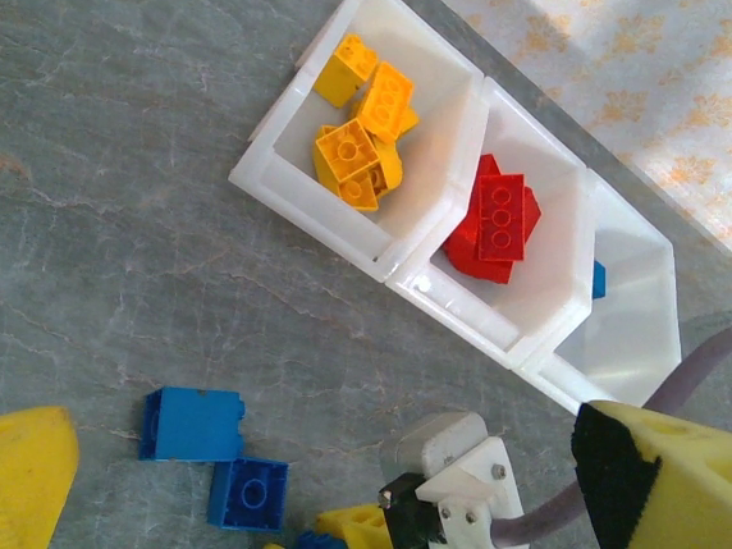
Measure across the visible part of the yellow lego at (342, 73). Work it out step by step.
Physical size ≈ 4.8 cm
Edge pixels: (323, 97), (365, 47)
Apparent size = √((365 - 323)² + (97 - 47)²) = 65 px
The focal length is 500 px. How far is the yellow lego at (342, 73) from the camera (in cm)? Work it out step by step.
Distance from the camera = focal length × physical size / apparent size = 500 × 4.8 / 65 = 36.9 cm
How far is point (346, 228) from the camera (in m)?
0.311
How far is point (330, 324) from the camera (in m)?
0.328
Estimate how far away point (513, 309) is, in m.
0.378
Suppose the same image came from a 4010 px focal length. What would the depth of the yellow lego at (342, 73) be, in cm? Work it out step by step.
Distance from the camera = focal length × physical size / apparent size = 4010 × 4.8 / 65 = 296.1 cm
